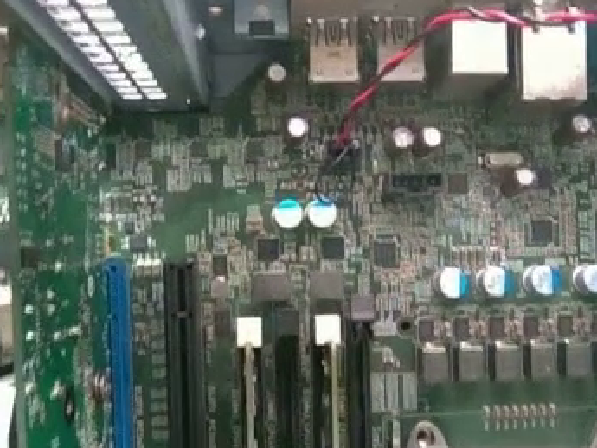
Q1. Okay, the surface at (x=61, y=303) versus the white latch at (x=327, y=331): which one's closer to the camera?
A1. surface at (x=61, y=303)

Q2. Give me the range from the camera to the surface at (x=502, y=0). (in millimetres) Just the number.
A2. 171

Q3. From where this photo was taken, how far away is the surface at (x=263, y=151)? (in millimetres) Just the number.
A3. 198

